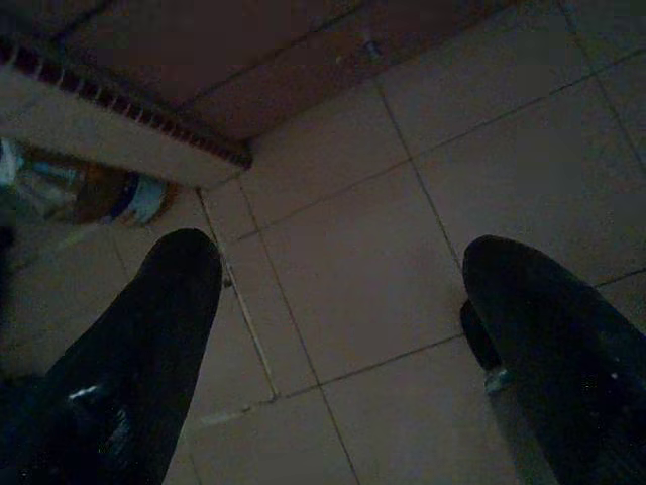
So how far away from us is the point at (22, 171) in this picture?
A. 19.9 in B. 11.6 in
A

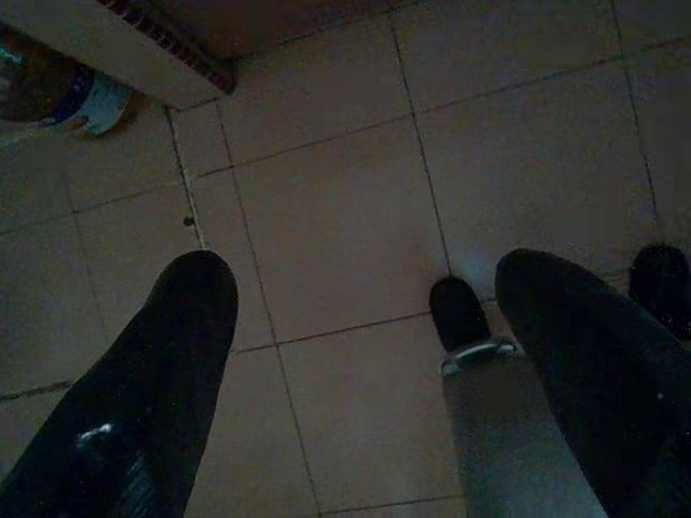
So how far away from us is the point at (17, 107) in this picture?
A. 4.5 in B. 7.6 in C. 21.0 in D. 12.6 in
C

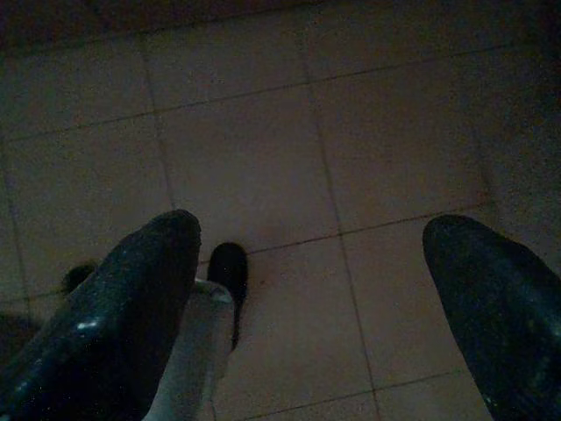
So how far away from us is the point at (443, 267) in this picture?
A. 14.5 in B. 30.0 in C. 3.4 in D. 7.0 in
C

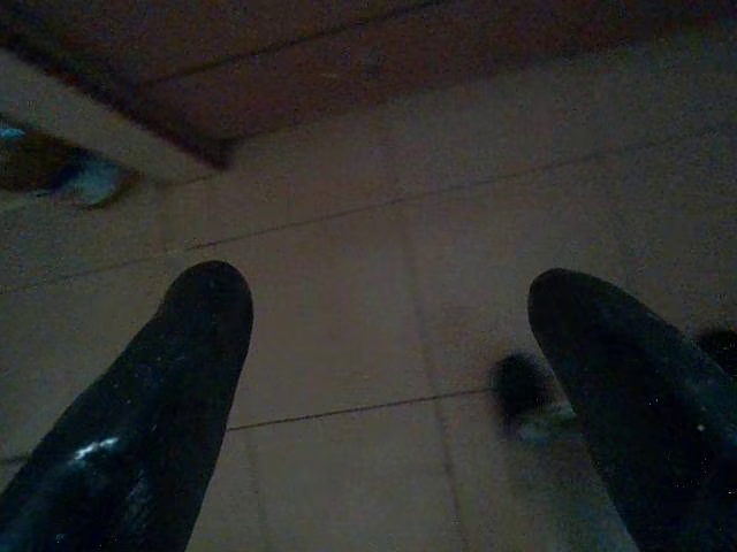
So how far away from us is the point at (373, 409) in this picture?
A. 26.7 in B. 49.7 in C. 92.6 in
A

